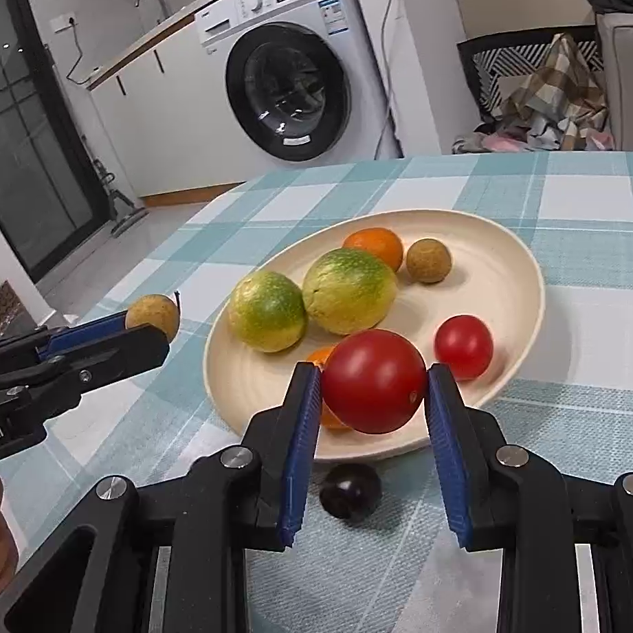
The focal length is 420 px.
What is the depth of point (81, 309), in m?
1.472
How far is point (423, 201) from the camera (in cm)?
36.9
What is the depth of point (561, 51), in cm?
118.8
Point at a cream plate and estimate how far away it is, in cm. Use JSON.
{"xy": [495, 281], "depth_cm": 24.5}
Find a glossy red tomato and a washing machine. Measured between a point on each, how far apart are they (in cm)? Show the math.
Glossy red tomato: pixel (372, 377), depth ~ 11.0 cm
Washing machine: pixel (289, 45), depth ~ 109.5 cm
Difference in the image plane ~ 74.6 cm
Depth difference = 109.5 - 11.0 = 98.5 cm
Total distance = sqrt(difference in the image plane**2 + depth difference**2) = sqrt(74.6**2 + 98.5**2) = 123.6 cm
